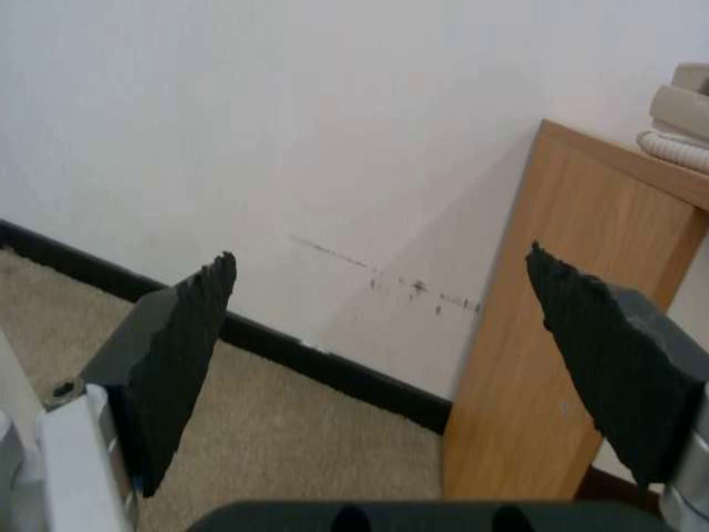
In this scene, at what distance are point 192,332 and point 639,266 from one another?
0.284 m

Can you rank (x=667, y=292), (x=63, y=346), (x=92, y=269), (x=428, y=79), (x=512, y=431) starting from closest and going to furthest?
(x=667, y=292), (x=512, y=431), (x=428, y=79), (x=63, y=346), (x=92, y=269)

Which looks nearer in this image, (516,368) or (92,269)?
(516,368)

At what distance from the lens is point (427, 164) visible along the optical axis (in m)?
0.547

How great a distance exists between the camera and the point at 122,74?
592 millimetres

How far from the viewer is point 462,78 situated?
0.502 metres

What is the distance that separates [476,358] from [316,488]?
0.951 feet

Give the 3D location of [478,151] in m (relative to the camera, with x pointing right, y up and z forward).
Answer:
(0.181, 0.126, 0.528)

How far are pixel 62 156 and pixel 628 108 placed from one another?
92.6 cm

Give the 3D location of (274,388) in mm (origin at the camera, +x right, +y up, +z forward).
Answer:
(-149, -168, 662)

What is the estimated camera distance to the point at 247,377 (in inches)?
26.09

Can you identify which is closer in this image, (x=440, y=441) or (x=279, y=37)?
(x=279, y=37)

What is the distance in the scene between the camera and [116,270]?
2.363 ft

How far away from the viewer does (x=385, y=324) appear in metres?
0.649

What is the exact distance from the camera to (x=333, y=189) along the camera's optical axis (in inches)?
23.14

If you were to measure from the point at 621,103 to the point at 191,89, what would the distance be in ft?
2.060

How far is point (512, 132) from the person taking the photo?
1.677 ft

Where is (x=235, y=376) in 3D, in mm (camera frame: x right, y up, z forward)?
(-220, -151, 659)

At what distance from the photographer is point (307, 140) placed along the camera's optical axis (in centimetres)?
57.0

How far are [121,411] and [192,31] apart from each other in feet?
1.974

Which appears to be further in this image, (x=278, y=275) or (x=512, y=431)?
(x=278, y=275)

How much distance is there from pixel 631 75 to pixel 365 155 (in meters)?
0.360

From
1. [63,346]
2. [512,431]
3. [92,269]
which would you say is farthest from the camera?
[92,269]
